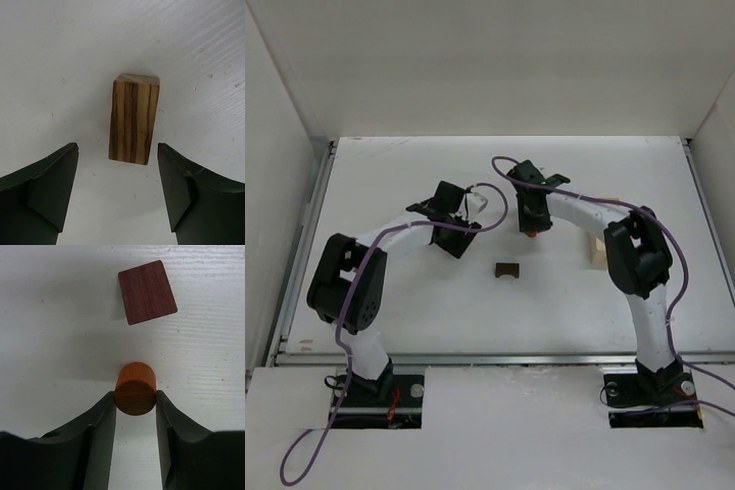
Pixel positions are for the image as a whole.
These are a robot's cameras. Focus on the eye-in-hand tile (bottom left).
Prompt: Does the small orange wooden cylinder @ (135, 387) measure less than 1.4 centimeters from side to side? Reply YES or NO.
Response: NO.

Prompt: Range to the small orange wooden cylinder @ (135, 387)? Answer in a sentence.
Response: The z-distance from the camera to the small orange wooden cylinder @ (135, 387) is 13.3 centimeters.

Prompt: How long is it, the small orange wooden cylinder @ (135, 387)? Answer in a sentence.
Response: Along its longest axis, the small orange wooden cylinder @ (135, 387) measures 4.0 centimeters.

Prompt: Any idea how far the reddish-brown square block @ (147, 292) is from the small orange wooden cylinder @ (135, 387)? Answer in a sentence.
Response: The estimated distance from the small orange wooden cylinder @ (135, 387) to the reddish-brown square block @ (147, 292) is 6.0 centimeters.

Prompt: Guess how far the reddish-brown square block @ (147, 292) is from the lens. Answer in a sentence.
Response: The range from the camera to the reddish-brown square block @ (147, 292) is 12.0 centimeters.

